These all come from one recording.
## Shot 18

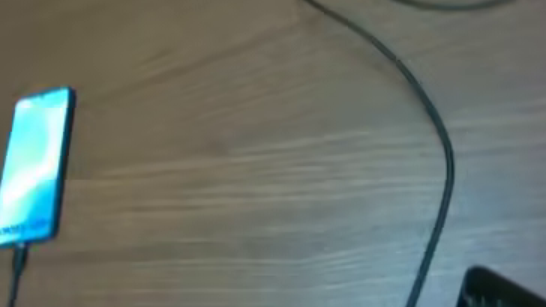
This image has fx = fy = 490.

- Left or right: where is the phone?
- left
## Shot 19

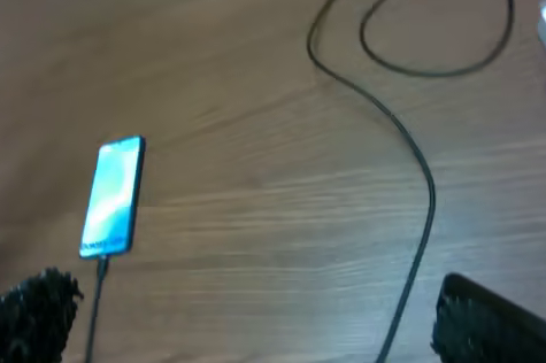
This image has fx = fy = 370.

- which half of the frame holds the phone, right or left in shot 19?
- left
